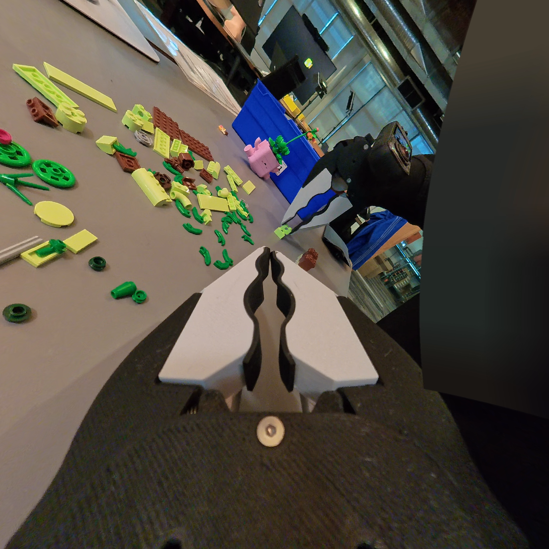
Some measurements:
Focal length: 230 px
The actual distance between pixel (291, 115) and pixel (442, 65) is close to 281.4cm.
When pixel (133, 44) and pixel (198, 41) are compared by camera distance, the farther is pixel (198, 41).
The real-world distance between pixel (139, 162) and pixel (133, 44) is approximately 27.5cm.
